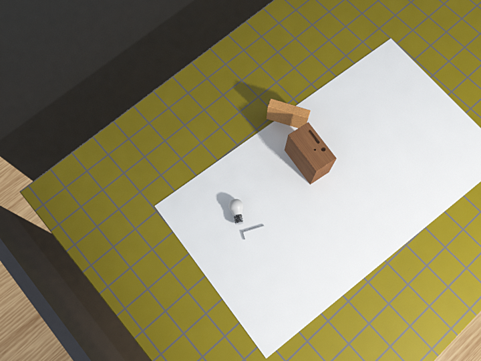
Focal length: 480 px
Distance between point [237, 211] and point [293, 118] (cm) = 22
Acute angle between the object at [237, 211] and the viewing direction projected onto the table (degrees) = 11
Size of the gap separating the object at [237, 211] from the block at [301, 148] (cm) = 13
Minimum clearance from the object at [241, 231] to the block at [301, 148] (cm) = 12
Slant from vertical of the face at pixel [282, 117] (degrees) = 0
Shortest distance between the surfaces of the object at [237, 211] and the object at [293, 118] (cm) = 18
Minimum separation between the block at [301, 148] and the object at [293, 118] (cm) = 2
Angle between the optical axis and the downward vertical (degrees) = 18
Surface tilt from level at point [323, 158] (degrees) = 0
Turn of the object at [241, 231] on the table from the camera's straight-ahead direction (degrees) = 72
